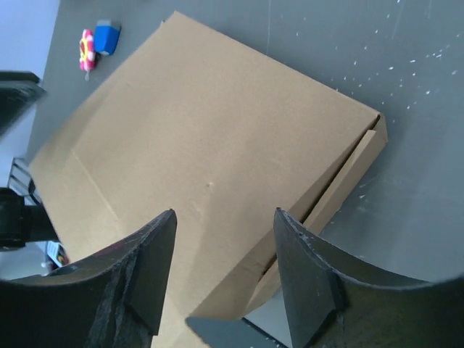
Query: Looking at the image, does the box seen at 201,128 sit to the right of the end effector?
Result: No
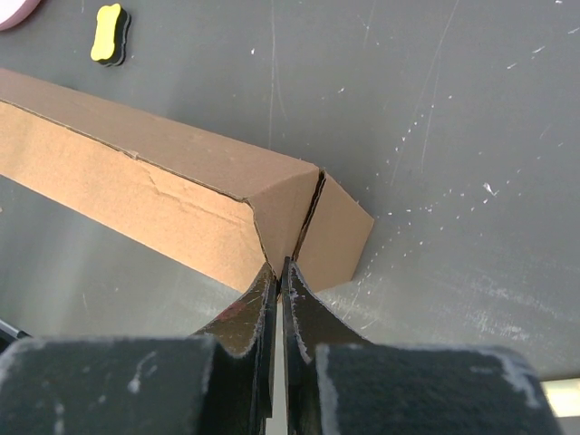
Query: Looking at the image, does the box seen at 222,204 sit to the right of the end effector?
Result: No
